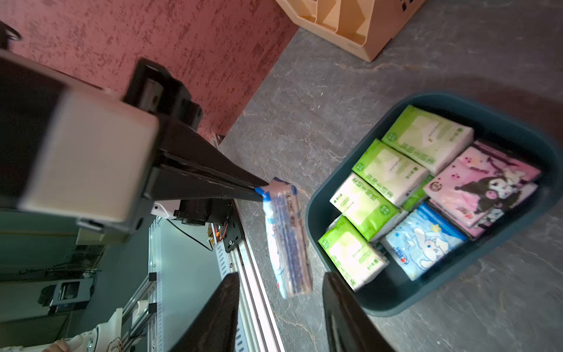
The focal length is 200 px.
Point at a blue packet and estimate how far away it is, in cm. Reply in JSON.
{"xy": [284, 220], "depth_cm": 12.6}
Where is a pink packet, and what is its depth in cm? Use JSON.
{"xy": [476, 186], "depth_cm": 19.3}
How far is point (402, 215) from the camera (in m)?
0.257
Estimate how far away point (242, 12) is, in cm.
53.8
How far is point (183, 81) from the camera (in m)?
0.586
